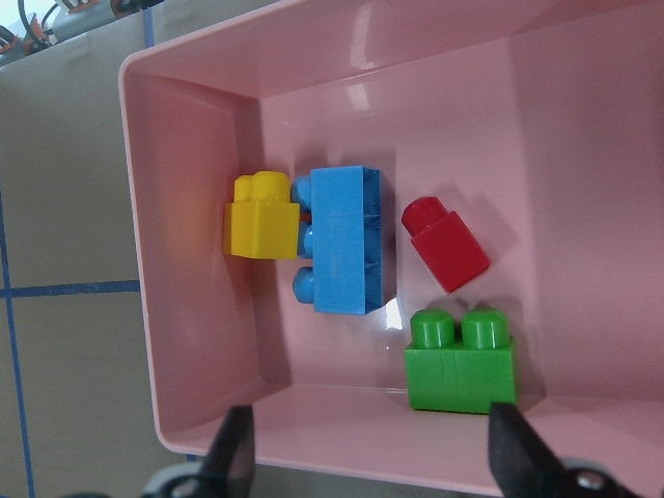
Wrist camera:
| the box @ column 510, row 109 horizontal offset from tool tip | 9 cm right |
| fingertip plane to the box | 15 cm |
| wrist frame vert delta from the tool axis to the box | 13 cm up |
